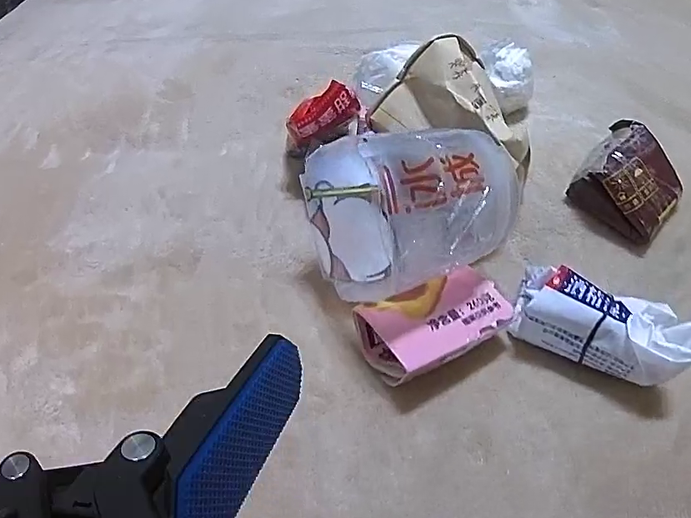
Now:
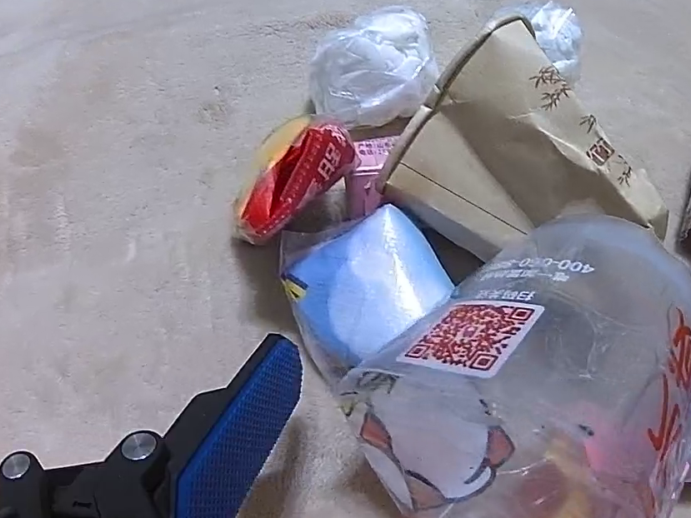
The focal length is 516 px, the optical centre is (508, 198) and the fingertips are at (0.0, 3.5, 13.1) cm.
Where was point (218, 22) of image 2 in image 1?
[306, 42]
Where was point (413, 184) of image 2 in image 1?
[384, 120]
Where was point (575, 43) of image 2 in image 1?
[525, 71]
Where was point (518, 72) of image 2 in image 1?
[443, 60]
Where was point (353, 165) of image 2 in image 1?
[357, 112]
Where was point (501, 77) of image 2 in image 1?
[433, 62]
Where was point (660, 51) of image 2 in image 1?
[619, 92]
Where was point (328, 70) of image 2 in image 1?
[363, 72]
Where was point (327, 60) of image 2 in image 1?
[363, 66]
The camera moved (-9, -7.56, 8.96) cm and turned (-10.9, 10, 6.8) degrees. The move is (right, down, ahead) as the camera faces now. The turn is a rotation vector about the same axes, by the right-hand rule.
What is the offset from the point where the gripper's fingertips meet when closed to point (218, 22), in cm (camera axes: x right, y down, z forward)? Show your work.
Match in image 1: (306, 42)
Lens distortion: too large to triangulate
Depth ≈ 22.5 cm
Right of the camera ≈ -15.0 cm
Down from the camera ≈ -9.2 cm
Offset = (right, down, depth) − fingertips = (-15.0, -9.2, 22.5) − (0.0, 3.5, 13.1) = (-15.0, -12.7, 9.4) cm
Would the fingertips close on that exact spot? no
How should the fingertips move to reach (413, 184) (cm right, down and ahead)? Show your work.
Match in image 1: (384, 120)
Lens distortion: small
Without the rotation = (384, 120) rotated by (10.9, -10, -6.8) degrees = (259, 30)
Shift in x = 259 − 413 = -154 px
Pixels from centre = 259 − 508 = -249 px
Depth = (focal length × move right − pixels from centre × move ahead) ÷ shift = (516 × (-9) − (-249) × 8.96) ÷ (-154) = (-4644 − (-2231.04)) ÷ (-154) = -2412.96 ÷ (-154) = 15.7 cm
Right of the camera = (x − centre x) × depth ÷ focal length = (413 − 508) × 15.7 ÷ 516 = -2.9 cm
Down from the camera = (y − centre y) × depth ÷ focal length = (184 − 198) × 15.7 ÷ 516 = -0.4 cm
Offset = (right, down, depth) − fingertips = (-2.9, -0.4, 15.7) − (0.0, 3.5, 13.1) = (-2.9, -3.9, 2.6) cm
Would the fingertips close on that exact spot? no
